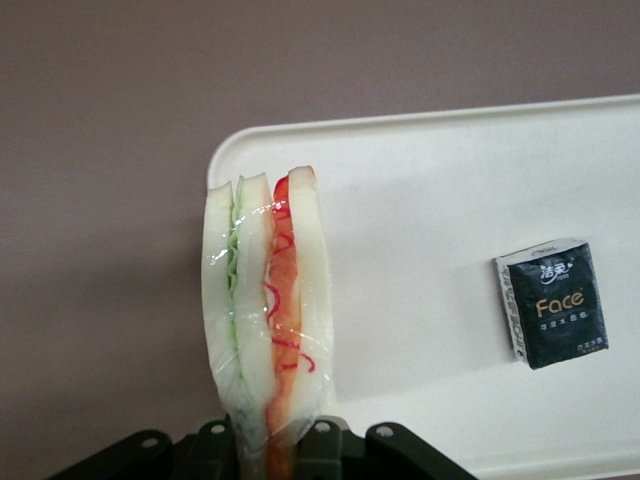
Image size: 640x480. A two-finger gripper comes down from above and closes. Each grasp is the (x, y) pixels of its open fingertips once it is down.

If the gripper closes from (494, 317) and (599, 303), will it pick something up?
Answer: Yes

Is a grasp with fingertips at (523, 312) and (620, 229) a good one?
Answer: No

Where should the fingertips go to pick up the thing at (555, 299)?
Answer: [[488, 330], [603, 274]]

